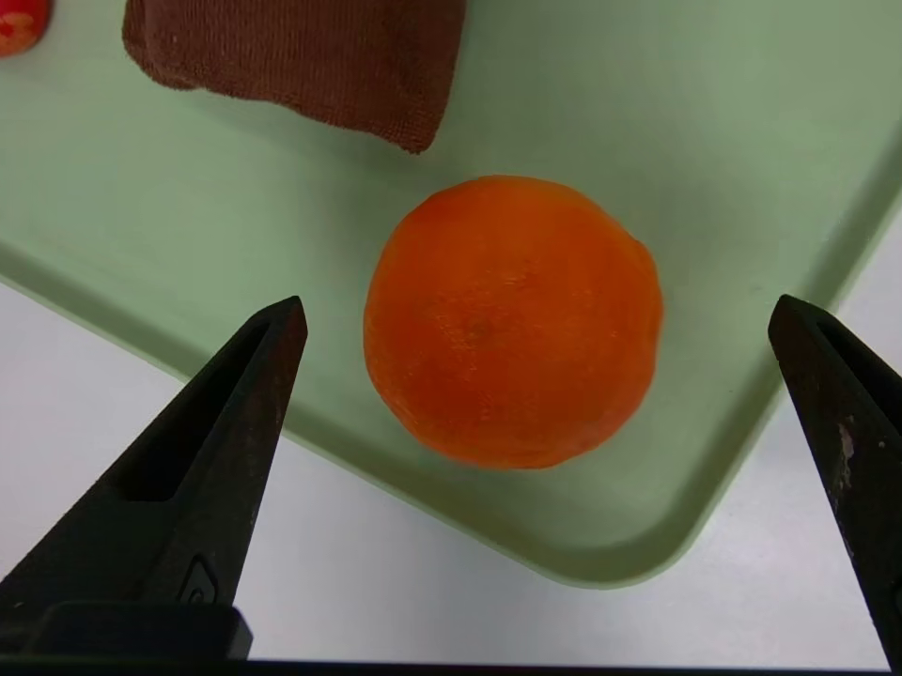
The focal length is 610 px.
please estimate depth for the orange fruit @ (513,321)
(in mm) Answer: about 125 mm
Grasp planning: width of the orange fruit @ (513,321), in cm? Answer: about 6.7 cm
